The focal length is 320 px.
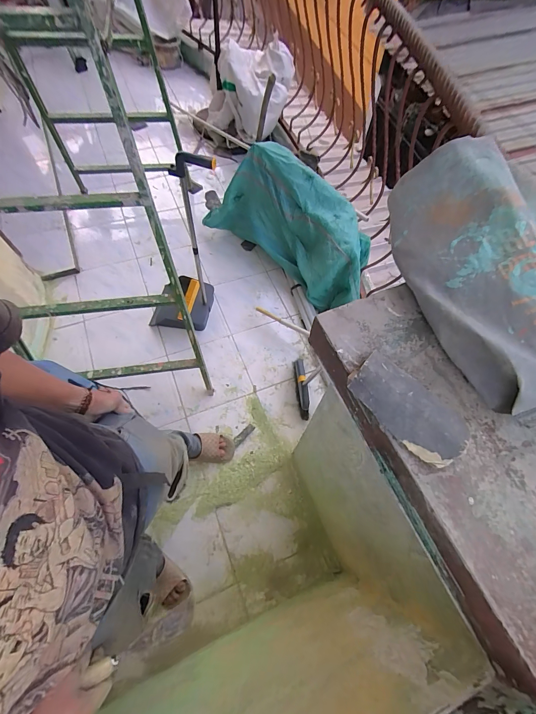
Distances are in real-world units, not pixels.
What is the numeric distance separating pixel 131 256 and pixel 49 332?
0.575 metres

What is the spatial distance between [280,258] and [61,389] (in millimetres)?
1318

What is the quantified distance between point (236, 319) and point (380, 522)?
110.1 centimetres

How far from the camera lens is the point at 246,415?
1.308 m

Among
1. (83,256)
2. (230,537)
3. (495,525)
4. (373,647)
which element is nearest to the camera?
(495,525)

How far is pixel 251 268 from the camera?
66.62 inches

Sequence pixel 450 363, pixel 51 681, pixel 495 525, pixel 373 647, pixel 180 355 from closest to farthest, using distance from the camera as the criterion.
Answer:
pixel 51 681 < pixel 495 525 < pixel 450 363 < pixel 373 647 < pixel 180 355

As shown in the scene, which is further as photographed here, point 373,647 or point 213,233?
point 213,233

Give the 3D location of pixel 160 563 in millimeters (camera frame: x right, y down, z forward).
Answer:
(-329, 636, 983)

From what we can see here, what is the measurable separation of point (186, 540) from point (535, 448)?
1.063 m

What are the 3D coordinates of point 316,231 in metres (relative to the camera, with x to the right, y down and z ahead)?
(0.221, -0.572, 1.455)

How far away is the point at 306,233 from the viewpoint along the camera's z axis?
1.474 metres

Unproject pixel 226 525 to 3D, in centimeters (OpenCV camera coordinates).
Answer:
(-14.3, 59.0, 111.5)

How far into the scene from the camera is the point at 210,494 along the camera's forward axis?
45.60 inches

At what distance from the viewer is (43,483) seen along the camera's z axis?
0.858ft

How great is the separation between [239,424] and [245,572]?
1.639ft

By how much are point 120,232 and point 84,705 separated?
201.4 centimetres

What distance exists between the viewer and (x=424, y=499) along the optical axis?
1.161 ft

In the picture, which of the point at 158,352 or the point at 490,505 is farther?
the point at 158,352

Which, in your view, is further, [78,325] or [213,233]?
[213,233]

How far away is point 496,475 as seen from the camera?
36.2 cm

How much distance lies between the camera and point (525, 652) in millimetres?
291

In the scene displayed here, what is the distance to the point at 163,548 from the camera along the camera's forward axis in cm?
107.1
